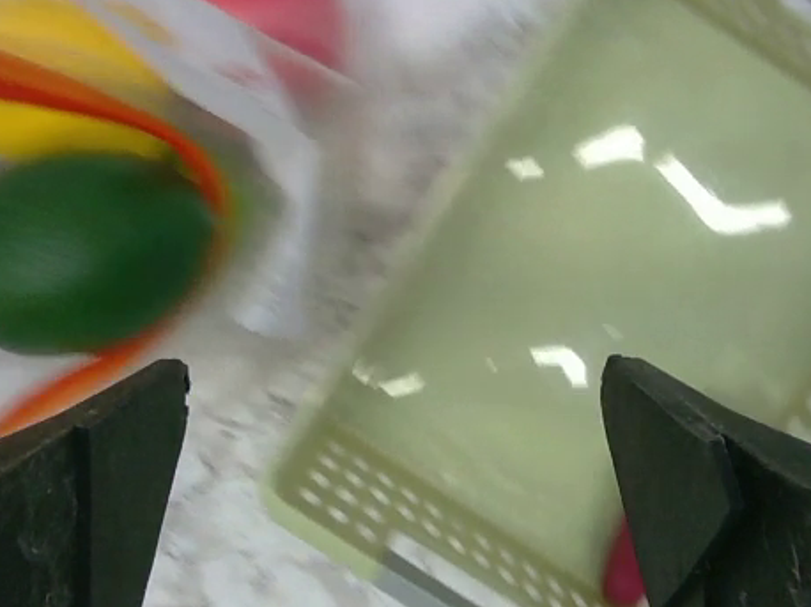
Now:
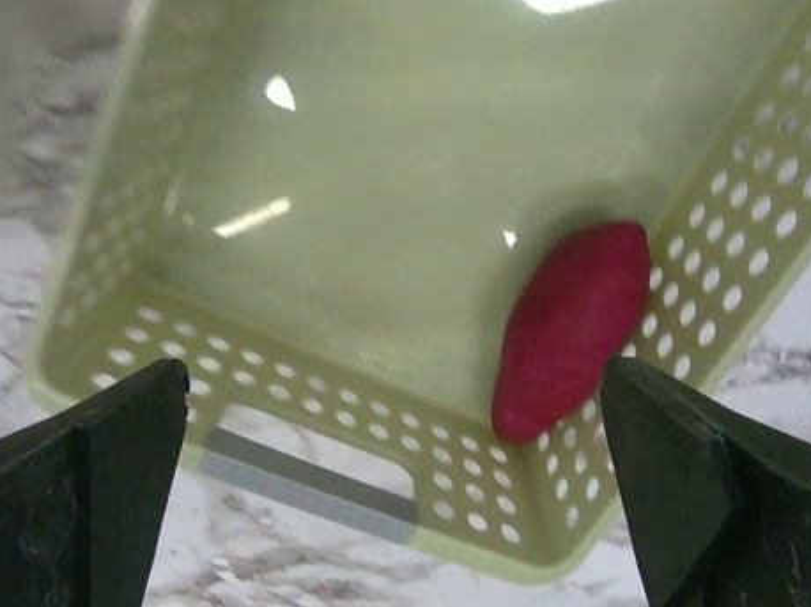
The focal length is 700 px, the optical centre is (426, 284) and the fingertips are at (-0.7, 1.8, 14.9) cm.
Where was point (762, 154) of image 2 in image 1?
out of view
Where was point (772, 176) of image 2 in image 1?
out of view
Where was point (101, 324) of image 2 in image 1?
[308, 452]
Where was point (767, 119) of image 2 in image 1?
out of view
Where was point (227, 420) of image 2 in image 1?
[395, 544]
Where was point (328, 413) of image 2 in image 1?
[468, 553]
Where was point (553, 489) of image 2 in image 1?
out of view
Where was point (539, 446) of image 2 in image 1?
out of view
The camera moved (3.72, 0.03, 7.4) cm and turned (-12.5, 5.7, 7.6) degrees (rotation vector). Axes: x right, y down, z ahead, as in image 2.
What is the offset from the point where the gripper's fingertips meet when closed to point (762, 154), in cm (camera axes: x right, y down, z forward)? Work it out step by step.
In image 1: out of view, so can't triangulate
Depth ≈ 25.5 cm
Right of the camera ≈ 12.4 cm
Down from the camera ≈ -4.8 cm
Offset = (right, down, depth) - fingertips = (12.4, -4.8, 25.5) - (-0.7, 1.8, 14.9) = (13.1, -6.6, 10.6) cm
Between the fingers? no
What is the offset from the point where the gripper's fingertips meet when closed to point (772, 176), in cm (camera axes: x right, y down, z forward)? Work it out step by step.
In image 1: out of view, so can't triangulate
Depth ≈ 24.2 cm
Right of the camera ≈ 12.1 cm
Down from the camera ≈ -3.8 cm
Offset = (right, down, depth) - fingertips = (12.1, -3.8, 24.2) - (-0.7, 1.8, 14.9) = (12.8, -5.6, 9.3) cm
Between the fingers? no
